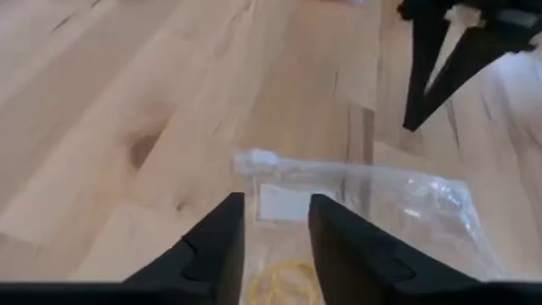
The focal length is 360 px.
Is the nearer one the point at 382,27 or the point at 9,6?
the point at 9,6

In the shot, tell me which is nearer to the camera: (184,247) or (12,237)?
(184,247)

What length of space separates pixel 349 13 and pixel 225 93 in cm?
19.2

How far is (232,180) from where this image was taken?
0.203 m

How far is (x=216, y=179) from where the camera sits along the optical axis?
0.657 feet

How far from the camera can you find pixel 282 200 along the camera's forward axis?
20.5 cm

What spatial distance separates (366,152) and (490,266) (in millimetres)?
98

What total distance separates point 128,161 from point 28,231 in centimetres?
5.7

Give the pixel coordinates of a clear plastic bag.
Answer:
(409,207)

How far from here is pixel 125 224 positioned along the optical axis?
0.169 m

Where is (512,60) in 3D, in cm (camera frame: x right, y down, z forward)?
(26.3, -10.1, 40.8)

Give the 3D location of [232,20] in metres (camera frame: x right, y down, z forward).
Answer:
(-0.033, -0.111, 0.301)

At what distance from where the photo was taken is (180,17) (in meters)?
0.284

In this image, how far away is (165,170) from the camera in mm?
194

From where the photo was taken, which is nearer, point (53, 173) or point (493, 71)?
point (53, 173)

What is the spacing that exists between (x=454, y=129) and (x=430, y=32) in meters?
0.114

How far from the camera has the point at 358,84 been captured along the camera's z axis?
0.968ft

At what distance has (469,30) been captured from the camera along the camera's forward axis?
21.5 cm
